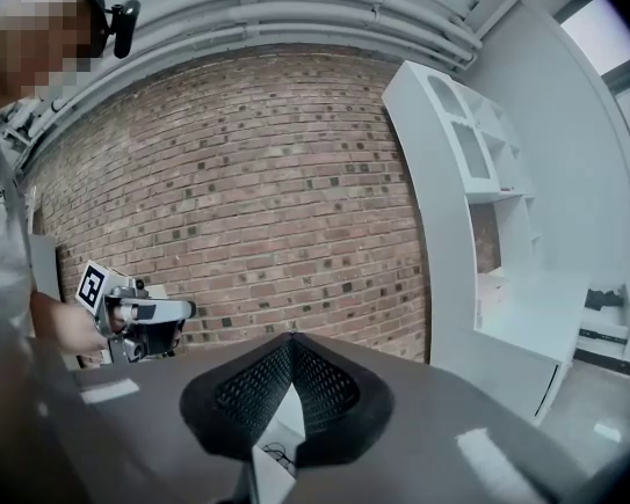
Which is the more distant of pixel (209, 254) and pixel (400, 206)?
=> It would be pixel (400, 206).
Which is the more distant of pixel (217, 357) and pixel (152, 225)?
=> It would be pixel (152, 225).
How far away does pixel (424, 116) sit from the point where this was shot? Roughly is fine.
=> 56 centimetres from the camera.
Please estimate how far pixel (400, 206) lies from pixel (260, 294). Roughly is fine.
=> It's about 77 centimetres.
